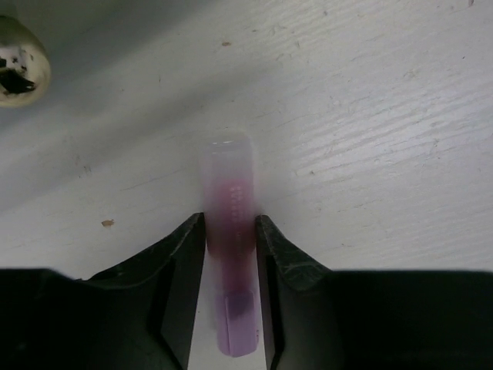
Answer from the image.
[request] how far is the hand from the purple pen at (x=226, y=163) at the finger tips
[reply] 3.0 centimetres
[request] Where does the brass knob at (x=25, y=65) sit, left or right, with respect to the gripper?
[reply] left
